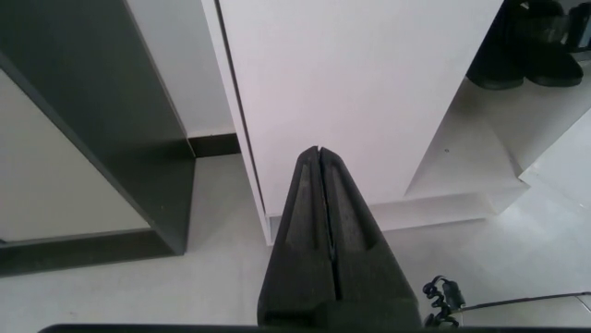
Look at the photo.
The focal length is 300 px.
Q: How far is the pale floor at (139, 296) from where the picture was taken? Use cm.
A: Approx. 59 centimetres.
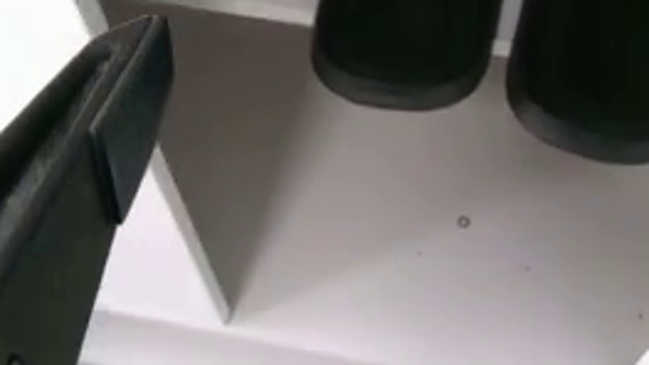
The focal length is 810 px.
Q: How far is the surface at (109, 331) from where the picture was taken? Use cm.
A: Approx. 64 centimetres.
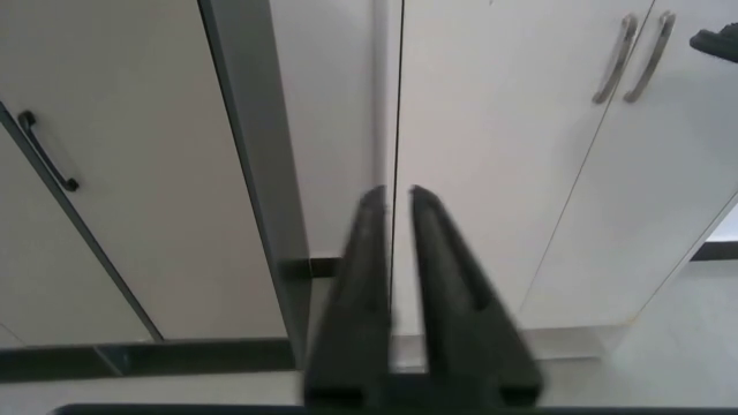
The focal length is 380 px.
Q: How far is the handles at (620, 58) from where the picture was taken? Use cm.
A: Approx. 35 centimetres.
